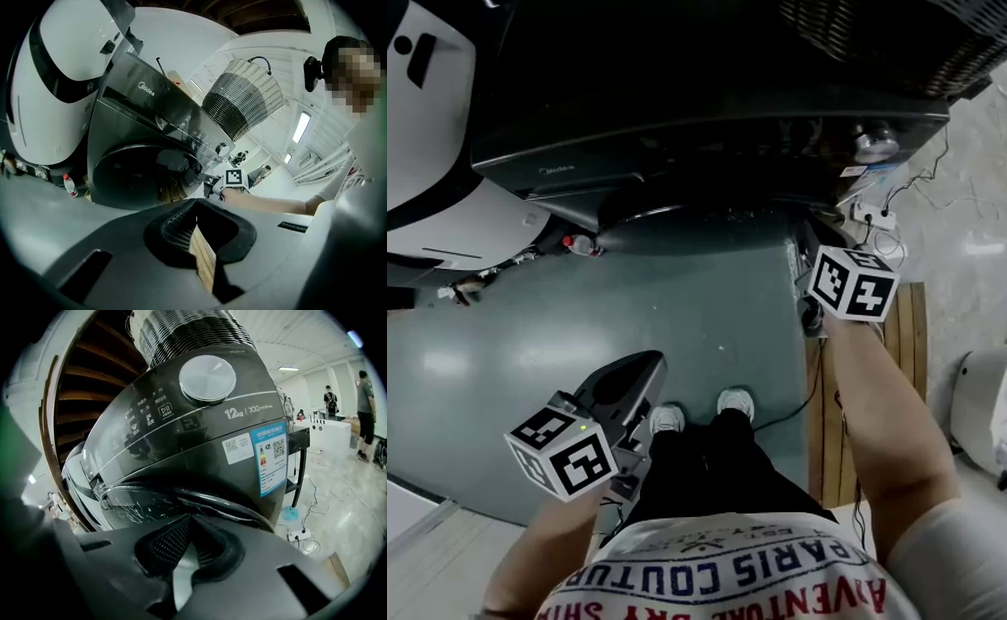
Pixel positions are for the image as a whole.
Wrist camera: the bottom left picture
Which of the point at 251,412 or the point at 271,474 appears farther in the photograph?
the point at 271,474

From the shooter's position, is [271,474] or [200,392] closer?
[200,392]

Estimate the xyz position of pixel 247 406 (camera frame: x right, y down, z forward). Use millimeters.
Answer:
(67, -75, 91)

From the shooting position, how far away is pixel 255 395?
0.084 meters

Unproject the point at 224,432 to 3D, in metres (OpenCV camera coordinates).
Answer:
(0.038, -0.043, 0.106)

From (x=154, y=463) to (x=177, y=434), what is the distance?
5.5 centimetres

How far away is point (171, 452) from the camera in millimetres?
121

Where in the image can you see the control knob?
[207,378]

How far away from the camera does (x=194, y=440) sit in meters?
0.112

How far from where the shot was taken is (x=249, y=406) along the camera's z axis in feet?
0.298

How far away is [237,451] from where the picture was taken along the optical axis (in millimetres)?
112

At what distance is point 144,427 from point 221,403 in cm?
10.5

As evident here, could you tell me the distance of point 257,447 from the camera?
10.7 cm

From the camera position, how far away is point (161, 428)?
0.364ft

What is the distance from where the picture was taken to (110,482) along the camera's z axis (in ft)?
0.535

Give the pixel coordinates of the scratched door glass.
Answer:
[133,500]

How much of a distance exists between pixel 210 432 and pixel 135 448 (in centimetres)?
11.3
